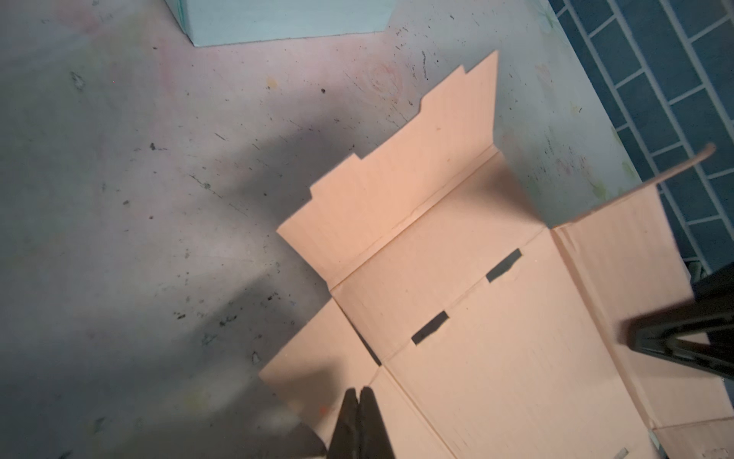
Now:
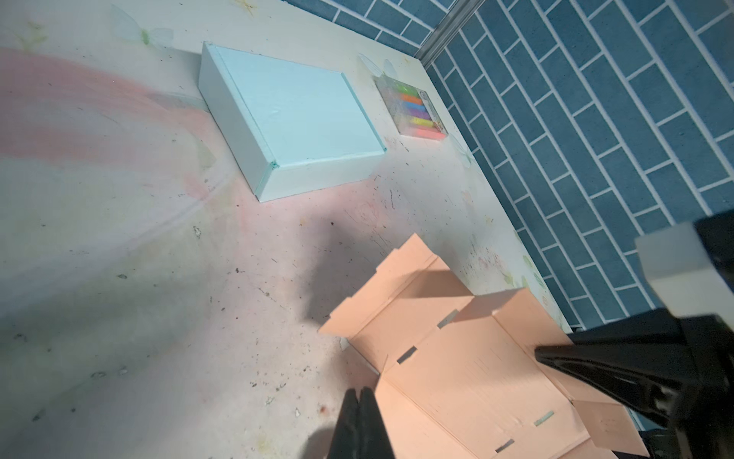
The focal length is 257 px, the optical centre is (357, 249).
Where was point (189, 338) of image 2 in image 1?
[63, 243]
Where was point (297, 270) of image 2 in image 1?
[260, 154]
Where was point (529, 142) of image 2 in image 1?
out of view
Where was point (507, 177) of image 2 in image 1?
[608, 48]
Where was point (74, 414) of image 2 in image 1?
out of view
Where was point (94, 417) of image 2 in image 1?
out of view
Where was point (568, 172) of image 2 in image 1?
out of view
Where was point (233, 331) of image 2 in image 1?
[145, 236]
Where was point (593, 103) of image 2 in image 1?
out of view
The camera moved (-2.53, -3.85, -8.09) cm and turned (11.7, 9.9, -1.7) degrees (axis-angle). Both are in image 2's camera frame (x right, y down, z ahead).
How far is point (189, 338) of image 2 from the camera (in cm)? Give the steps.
Same point in image 1: (63, 243)
Lens distortion: small, but non-square pixels can throw off triangulation
Estimated depth ≈ 15.7 cm
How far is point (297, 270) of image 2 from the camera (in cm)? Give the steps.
Same point in image 1: (260, 154)
Lens distortion: small
With the camera's turn undone = (260, 154) rotated by (-11.7, -9.9, 1.7) degrees = (215, 202)
Parallax in x = 215 - 297 = -82 px
Pixels from centre = 215 - 357 = -142 px
Depth = (focal length · move right - pixels from centre · move ahead) / parallax = (257 · (-2.53) - (-142) · (-8.09)) / (-82) = (-650.21 - 1148.78) / (-82) = -1798.99 / (-82) = 21.9 cm
